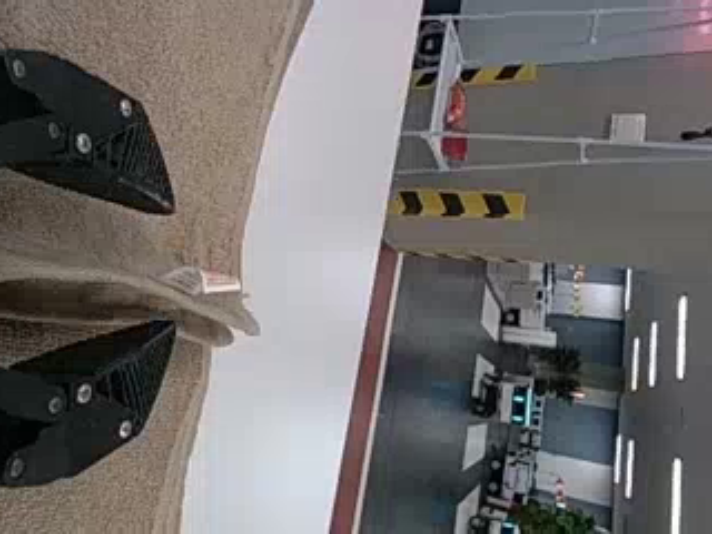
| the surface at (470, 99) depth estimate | 7.4 feet. |
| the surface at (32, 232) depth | 0.6 feet. |
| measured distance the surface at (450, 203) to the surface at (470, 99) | 1.7 feet. |
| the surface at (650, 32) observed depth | 6.4 feet. |
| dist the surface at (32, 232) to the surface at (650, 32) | 7.9 feet. |
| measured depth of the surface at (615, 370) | 37.7 feet. |
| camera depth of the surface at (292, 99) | 1.1 feet. |
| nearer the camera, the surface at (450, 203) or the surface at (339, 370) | The surface at (339, 370). |
